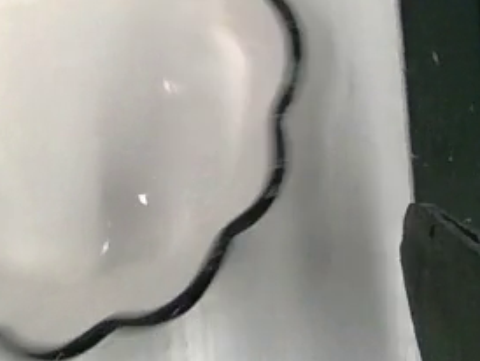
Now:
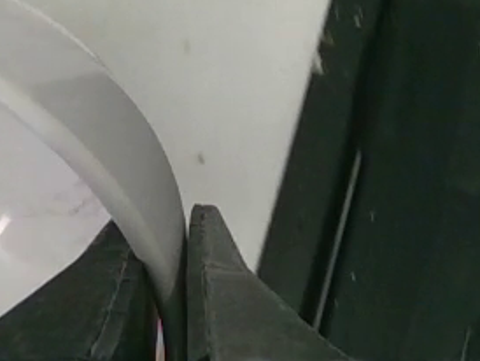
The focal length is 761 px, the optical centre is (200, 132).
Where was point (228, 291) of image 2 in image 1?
on the gripper
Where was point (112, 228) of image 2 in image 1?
on the gripper
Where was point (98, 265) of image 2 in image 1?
on the gripper
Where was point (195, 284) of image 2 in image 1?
on the gripper
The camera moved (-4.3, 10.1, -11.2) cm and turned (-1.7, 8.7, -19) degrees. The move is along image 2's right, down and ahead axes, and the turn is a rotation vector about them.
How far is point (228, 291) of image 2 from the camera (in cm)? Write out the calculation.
Match in image 1: it moves with the camera, so can't triangulate
Depth by eye ≈ 9.6 cm
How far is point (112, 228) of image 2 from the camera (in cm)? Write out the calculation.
Match in image 1: it moves with the camera, so can't triangulate
Depth by eye ≈ 12.2 cm
